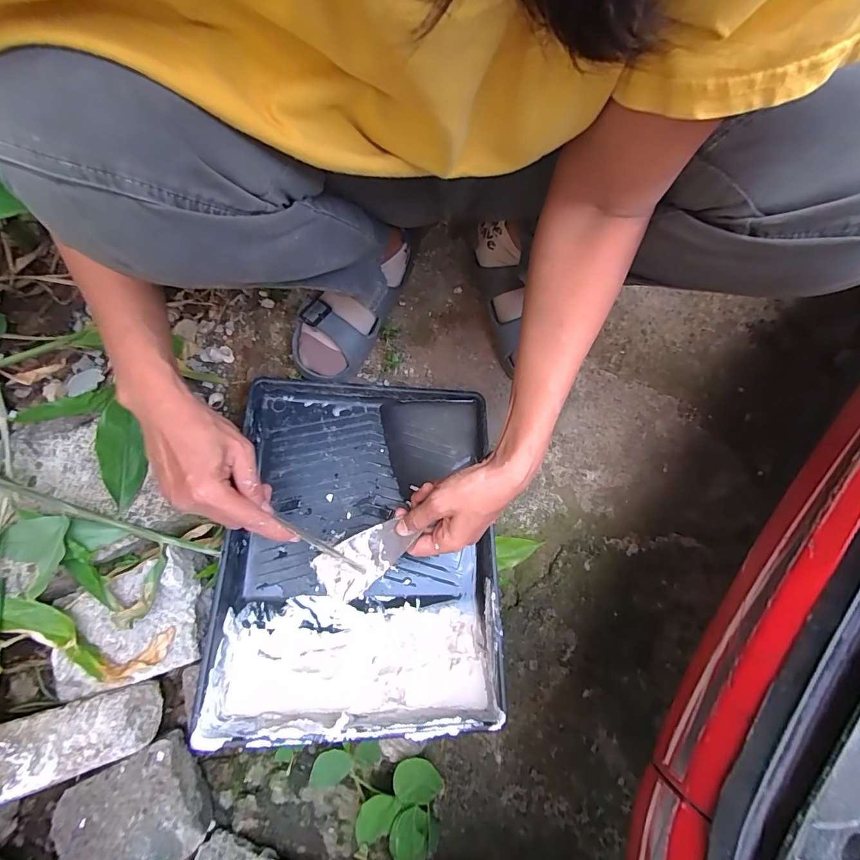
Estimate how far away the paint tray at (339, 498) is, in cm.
45.7
